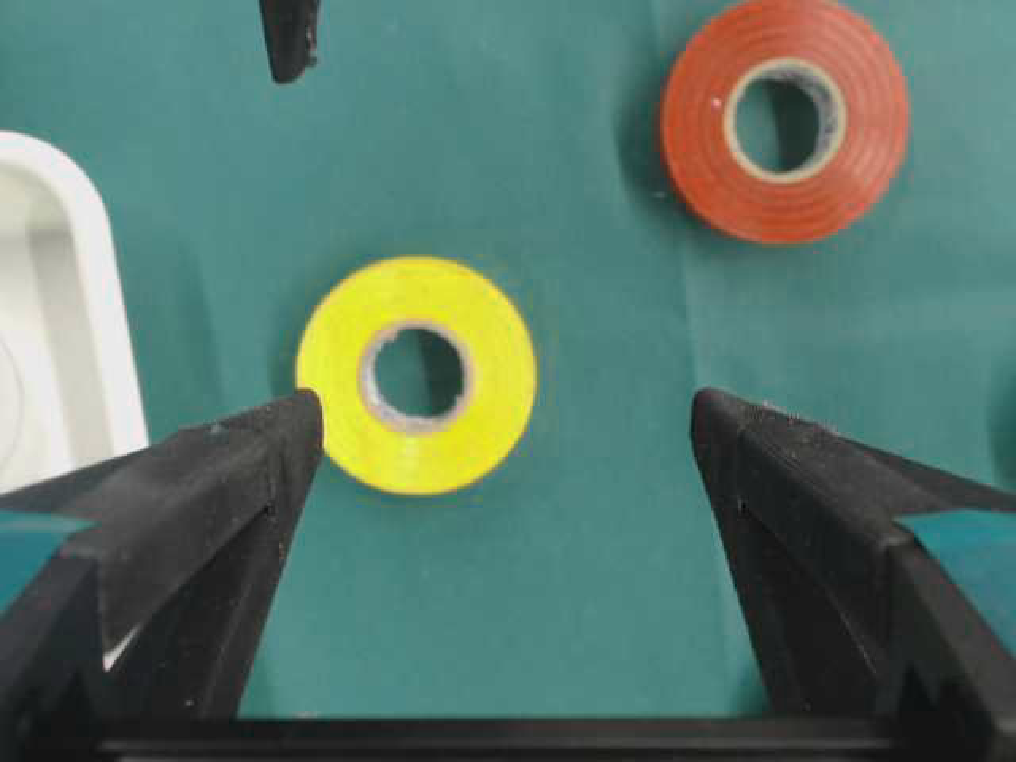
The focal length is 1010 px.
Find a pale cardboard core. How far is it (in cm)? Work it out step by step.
Position in the image: (410, 424)
Edge pixels: (359, 377), (473, 377)
Span in the image = 473 - 359 = 114 px
Real span ≈ 3.7 cm
Distance = focal length · real span / span in the image = 1010 · 3.7 / 114 = 32.8 cm
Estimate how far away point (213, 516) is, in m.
0.118
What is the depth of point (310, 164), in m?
0.329
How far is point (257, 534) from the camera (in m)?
0.141
